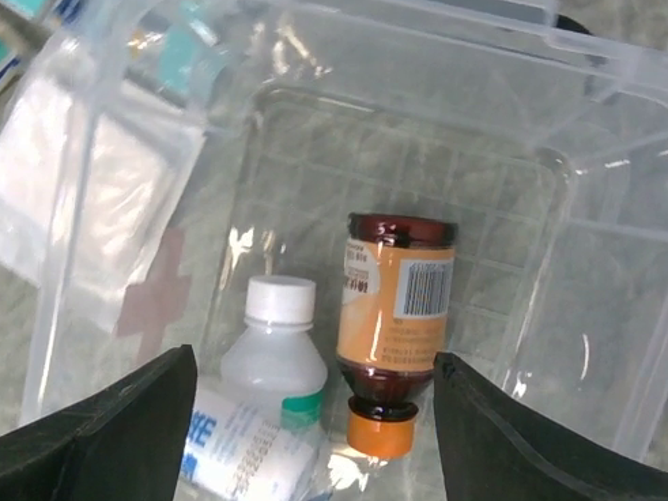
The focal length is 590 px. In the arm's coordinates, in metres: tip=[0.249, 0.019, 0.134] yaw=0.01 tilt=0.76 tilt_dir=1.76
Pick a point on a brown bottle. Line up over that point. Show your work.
Brown bottle: pixel (400, 248)
Going straight down, the gripper lands at: (356, 308)
Gap right in the image ≈ 0.017 m
Gap up in the image ≈ 0.024 m
Image right, in the arm's axes = (cos(yaw), sin(yaw)) = (cos(0.01), sin(0.01)) = (1.000, 0.010)
Image up, in the arm's axes = (-sin(yaw), cos(yaw)) = (-0.010, 1.000)
Move = gap right * image right + gap up * image up = 0.017 * (1.000, 0.010) + 0.024 * (-0.010, 1.000) = (0.017, 0.024) m
Goal = tip + move = (0.249, 0.019) + (0.017, 0.024) = (0.266, 0.043) m
Distance to move = sqrt(0.017^2 + 0.024^2) = 0.029 m
Lined up before the move (within 0.02 m)? 0.029 >= 0.02, so no
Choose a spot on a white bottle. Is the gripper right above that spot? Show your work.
White bottle: pixel (272, 364)
Going straight down, the gripper lands at: (356, 308)
Gap right in the image ≈ -0.034 m
Gap up in the image ≈ -0.025 m
Image right, in the arm's axes = (cos(yaw), sin(yaw)) = (cos(0.01), sin(0.01)) = (1.000, 0.010)
Image up, in the arm's axes = (-sin(yaw), cos(yaw)) = (-0.010, 1.000)
Move = gap right * image right + gap up * image up = -0.034 * (1.000, 0.010) + (-0.025) * (-0.010, 1.000) = (-0.034, -0.025) m
Goal = tip + move = (0.249, 0.019) + (-0.034, -0.025) = (0.215, -0.006) m
Distance to move = sqrt((-0.034)^2 + (-0.025)^2) = 0.042 m
Lined up (within 0.02 m)? 0.042 >= 0.02, so no
